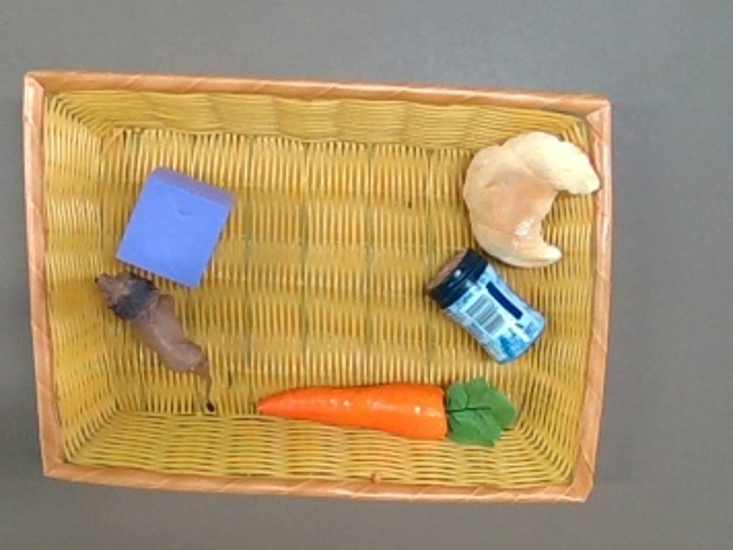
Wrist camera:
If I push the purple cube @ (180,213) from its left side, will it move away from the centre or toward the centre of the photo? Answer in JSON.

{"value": "toward the centre"}

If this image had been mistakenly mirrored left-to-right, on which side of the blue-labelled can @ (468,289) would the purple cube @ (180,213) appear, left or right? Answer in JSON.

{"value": "right"}

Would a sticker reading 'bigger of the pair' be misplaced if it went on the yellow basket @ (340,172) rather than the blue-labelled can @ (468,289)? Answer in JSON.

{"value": "no"}

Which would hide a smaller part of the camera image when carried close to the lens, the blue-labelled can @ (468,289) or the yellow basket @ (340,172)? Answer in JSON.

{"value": "the blue-labelled can"}

